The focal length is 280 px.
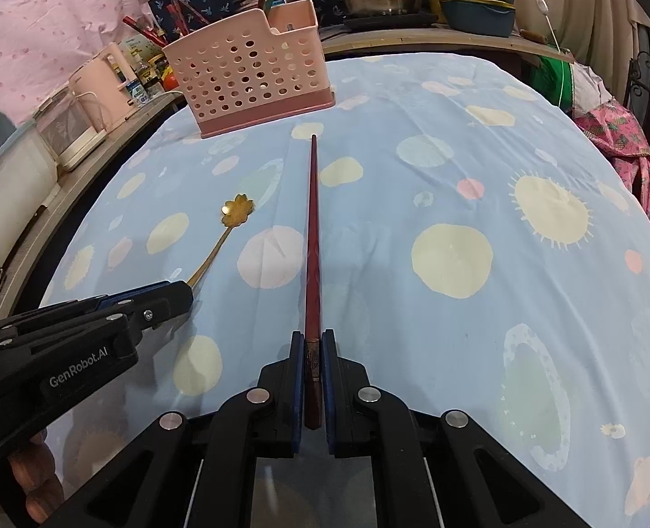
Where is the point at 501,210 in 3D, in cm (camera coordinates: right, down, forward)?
(11.1, -3.4, 15.1)

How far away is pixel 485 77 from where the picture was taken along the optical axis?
30.2 cm

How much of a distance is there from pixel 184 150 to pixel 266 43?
17.5 centimetres

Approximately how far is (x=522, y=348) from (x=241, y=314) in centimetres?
14.7

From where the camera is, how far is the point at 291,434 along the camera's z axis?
0.211 feet

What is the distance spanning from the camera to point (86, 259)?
237mm

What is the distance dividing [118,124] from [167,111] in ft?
0.582

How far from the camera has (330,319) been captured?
0.137 metres

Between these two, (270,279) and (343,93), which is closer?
(270,279)

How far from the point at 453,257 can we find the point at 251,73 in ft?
0.952

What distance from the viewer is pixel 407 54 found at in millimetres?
405

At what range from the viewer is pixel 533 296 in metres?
0.117

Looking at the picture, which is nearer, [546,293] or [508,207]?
[546,293]

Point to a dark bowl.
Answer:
[479,15]

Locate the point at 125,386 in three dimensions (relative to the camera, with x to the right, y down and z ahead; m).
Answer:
(-0.128, 0.078, 0.136)

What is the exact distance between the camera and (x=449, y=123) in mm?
220

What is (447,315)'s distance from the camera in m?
0.124

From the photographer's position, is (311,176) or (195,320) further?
(311,176)
